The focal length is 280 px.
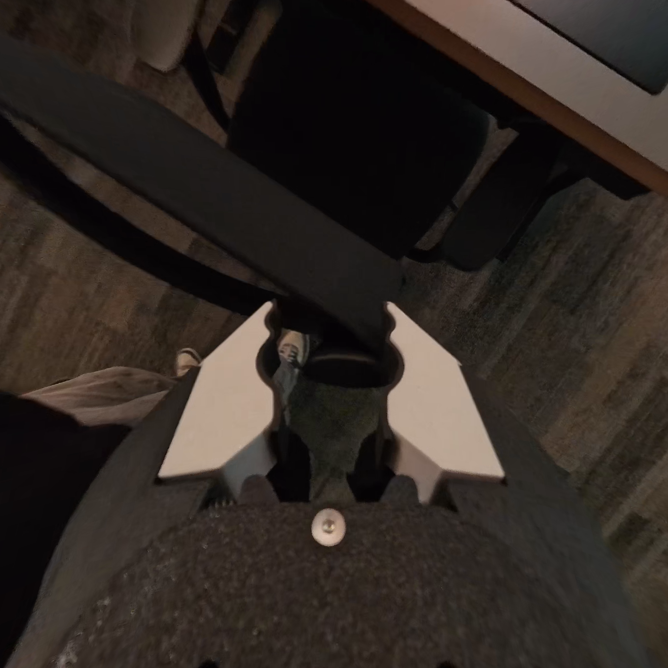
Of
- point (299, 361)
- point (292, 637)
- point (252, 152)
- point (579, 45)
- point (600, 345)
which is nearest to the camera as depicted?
point (292, 637)

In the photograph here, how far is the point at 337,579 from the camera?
4.4 centimetres

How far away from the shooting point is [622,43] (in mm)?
345

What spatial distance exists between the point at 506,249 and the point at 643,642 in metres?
1.73

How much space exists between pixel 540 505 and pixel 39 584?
237 millimetres

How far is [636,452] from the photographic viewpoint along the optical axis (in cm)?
110.4

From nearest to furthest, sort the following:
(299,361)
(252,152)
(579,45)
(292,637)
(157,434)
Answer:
1. (292,637)
2. (157,434)
3. (579,45)
4. (252,152)
5. (299,361)

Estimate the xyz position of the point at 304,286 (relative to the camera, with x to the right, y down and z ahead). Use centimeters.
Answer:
(-1.5, -2.5, 14.9)

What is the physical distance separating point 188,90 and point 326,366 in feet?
4.54

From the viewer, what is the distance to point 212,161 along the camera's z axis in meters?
0.18

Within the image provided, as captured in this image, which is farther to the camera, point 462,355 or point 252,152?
point 462,355

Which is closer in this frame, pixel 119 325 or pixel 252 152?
pixel 252 152

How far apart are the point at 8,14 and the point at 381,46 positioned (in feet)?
4.89

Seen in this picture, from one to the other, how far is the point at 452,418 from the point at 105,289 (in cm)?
142.8

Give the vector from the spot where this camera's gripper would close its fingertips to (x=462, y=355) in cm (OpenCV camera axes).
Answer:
(50.4, 10.0, 94.7)

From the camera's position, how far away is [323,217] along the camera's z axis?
0.30 meters

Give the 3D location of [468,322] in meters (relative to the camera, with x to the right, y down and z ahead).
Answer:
(0.520, -0.045, 1.086)

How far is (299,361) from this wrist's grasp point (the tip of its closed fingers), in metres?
0.85

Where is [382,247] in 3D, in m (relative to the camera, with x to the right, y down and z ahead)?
(0.111, -0.195, 0.634)

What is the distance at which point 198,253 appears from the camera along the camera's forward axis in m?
1.10

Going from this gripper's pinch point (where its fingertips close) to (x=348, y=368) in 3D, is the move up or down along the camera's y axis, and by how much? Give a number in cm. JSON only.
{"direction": "down", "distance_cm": 3.3}

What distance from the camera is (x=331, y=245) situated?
0.617ft

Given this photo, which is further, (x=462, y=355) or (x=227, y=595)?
(x=462, y=355)

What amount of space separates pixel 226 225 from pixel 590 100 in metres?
0.49

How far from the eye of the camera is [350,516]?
5.1 centimetres

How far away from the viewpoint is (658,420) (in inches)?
42.90

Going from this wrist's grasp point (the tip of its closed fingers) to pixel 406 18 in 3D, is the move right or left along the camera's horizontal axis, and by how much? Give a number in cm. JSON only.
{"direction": "right", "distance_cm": 9.6}
